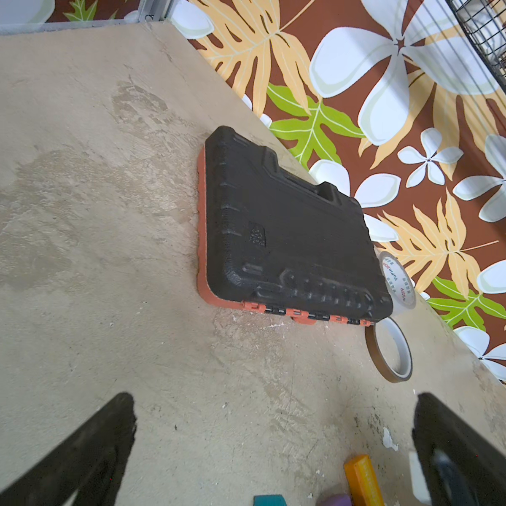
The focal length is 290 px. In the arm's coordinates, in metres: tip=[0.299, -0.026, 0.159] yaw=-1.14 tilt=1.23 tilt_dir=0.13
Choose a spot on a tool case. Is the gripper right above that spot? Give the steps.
Tool case: at (286, 251)
Spot straight below the gripper: (125, 451)
Gap right in the picture ≈ 0.091 m
Gap up in the picture ≈ 0.156 m
Picture right, in the arm's axes = (cos(yaw), sin(yaw)) = (cos(-1.14), sin(-1.14)) = (0.418, -0.909)
Picture up, in the arm's axes = (-sin(yaw), cos(yaw)) = (0.909, 0.418)
Move = gap right × picture right + gap up × picture up = 0.091 × (0.418, -0.909) + 0.156 × (0.909, 0.418) = (0.180, -0.018) m
New position = tip + move = (0.299, -0.026) + (0.180, -0.018) = (0.479, -0.044) m
Length of the move = √(0.180² + (-0.018)²) = 0.181 m
Lined up (within 0.02 m)? 0.181 ≥ 0.02, so no
